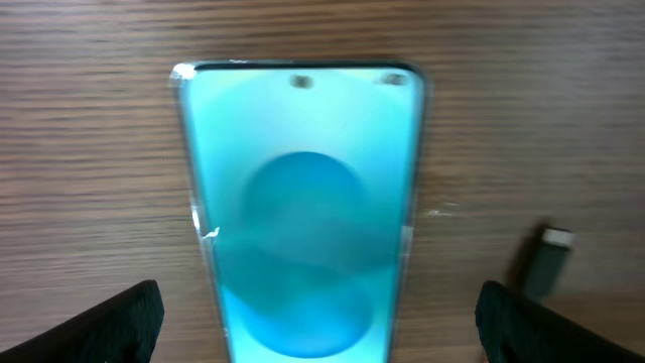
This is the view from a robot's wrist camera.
I need to know whether the phone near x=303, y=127 is less than 3 centimetres from the hand's fingertips. (Y/N) Answer: N
